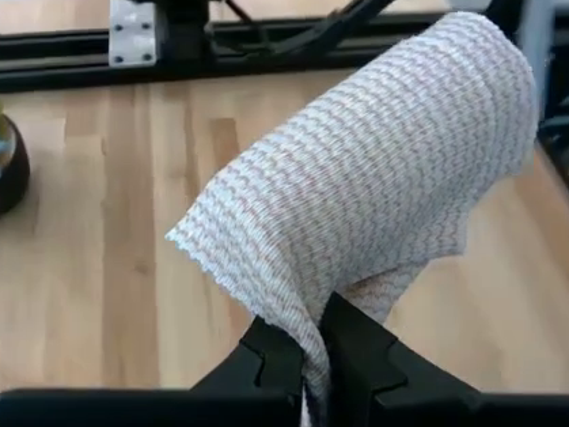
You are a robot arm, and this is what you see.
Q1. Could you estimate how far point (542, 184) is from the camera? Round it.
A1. 18 in from the camera.

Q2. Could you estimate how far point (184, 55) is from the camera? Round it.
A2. 19 in from the camera.

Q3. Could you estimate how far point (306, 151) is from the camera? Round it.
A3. 4 in from the camera.

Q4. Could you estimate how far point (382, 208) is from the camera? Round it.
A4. 4 in from the camera.

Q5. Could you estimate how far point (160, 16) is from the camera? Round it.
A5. 19 in from the camera.

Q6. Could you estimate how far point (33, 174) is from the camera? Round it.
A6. 16 in from the camera.

